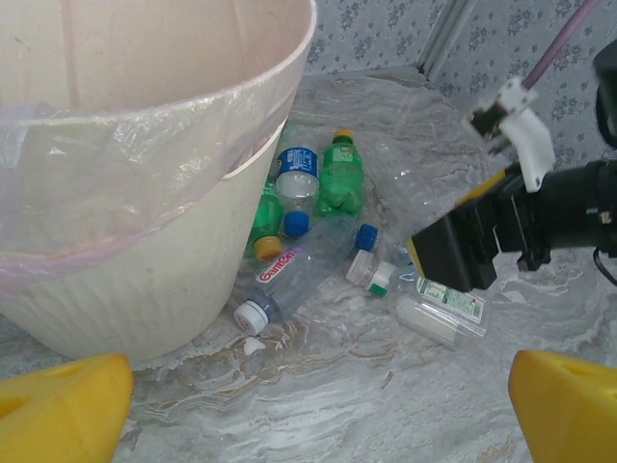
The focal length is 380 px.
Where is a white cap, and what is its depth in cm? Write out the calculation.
Position in the image: (249, 315)
Edge pixels: (239, 306), (262, 329)
Apparent size = √((262 − 239)² + (329 − 306)²) = 33 px
Real size ≈ 3.2 cm
Depth = focal length × real size / apparent size = 380 × 3.2 / 33 = 36.8 cm
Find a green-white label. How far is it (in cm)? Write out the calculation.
Position in the image: (466, 304)
Edge pixels: (417, 281), (482, 312)
Apparent size = √((482 − 417)² + (312 − 281)²) = 72 px
Real size ≈ 7.7 cm
Depth = focal length × real size / apparent size = 380 × 7.7 / 72 = 40.6 cm
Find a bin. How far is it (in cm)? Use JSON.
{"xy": [145, 111], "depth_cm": 12.9}
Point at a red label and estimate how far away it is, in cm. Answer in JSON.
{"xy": [285, 258], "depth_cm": 40.6}
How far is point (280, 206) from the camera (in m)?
0.45
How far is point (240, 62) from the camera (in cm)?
31.5
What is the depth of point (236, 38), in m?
0.30
